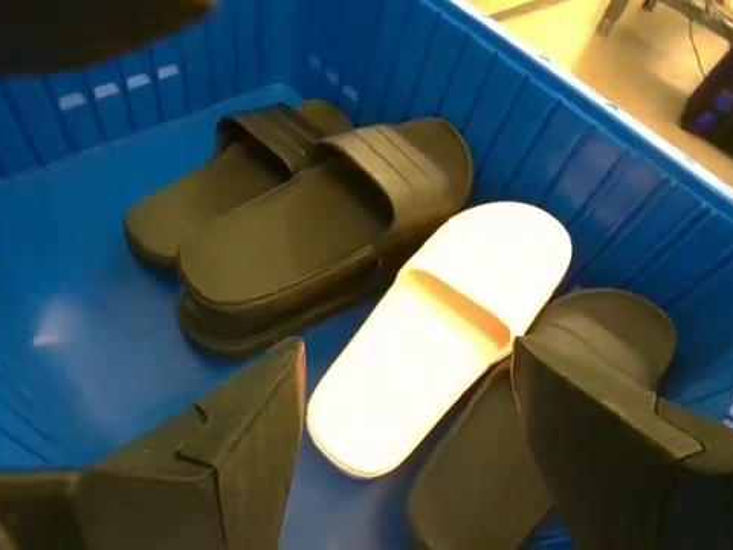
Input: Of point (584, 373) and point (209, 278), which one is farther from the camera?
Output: point (209, 278)
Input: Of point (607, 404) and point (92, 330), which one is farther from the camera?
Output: point (92, 330)
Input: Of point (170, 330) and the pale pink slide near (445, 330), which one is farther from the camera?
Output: point (170, 330)
